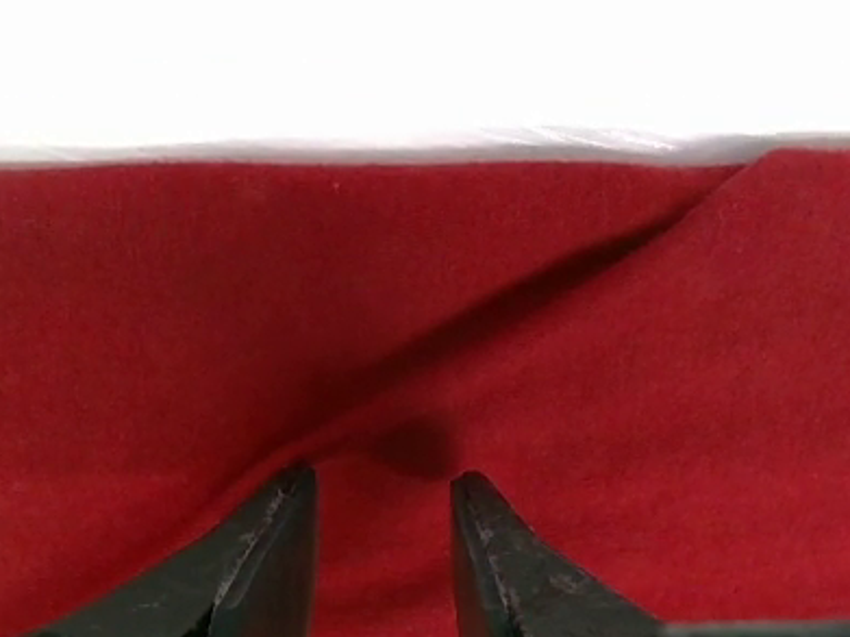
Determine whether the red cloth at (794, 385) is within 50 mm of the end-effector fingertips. no
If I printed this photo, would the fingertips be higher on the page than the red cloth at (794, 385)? no
